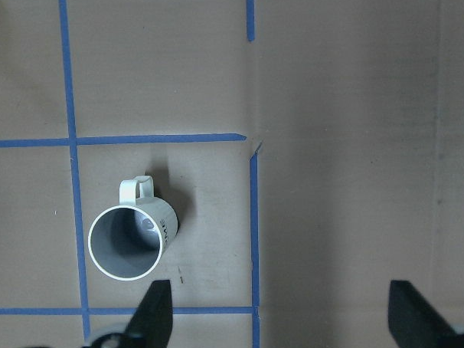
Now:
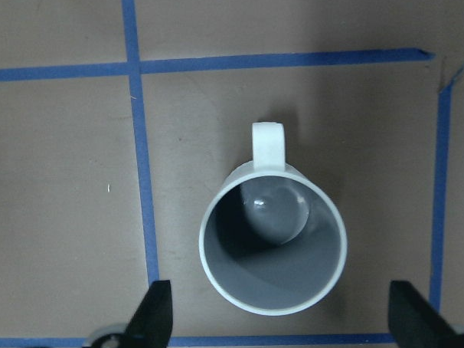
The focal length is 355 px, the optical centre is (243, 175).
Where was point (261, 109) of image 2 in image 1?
[147, 167]
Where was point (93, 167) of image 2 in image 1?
[46, 199]
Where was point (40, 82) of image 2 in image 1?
[17, 149]
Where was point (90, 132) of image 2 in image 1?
[46, 178]
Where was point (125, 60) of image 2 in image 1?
[67, 136]
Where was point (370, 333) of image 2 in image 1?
[219, 307]
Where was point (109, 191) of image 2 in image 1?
[55, 214]
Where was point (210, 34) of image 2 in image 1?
[117, 123]
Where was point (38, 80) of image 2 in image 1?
[16, 148]
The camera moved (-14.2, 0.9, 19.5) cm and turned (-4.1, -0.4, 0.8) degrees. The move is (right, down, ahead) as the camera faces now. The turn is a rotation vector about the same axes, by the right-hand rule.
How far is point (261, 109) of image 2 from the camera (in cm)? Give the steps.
Same point in image 1: (147, 167)
Lens distortion: small
Corrected for the turn = (147, 167) rotated by (4.1, 0.4, -0.8) degrees = (149, 143)
Disparity in x = 149 − 261 = -112 px
Pixels from centre = 149 − 243 = -94 px
Depth = (focal length × move right − pixels from centre × move ahead) / disparity = (355 × (-14.2) − (-94) × 19.5) / (-112) = (-5041 − (-1833)) / (-112) = -3208 / (-112) = 28.6 cm
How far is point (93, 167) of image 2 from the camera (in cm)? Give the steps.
Same point in image 1: (46, 199)
Lens distortion: small
Corrected for the turn = (46, 199) rotated by (4.1, 0.4, -0.8) degrees = (50, 176)
Disparity in x = 50 − 93 = -43 px
Pixels from centre = 50 − 243 = -193 px
Depth = (focal length × move right − pixels from centre × move ahead) / disparity = (355 × (-14.2) − (-193) × 19.5) / (-43) = (-5041 − (-3763.5)) / (-43) = -1277.5 / (-43) = 29.7 cm
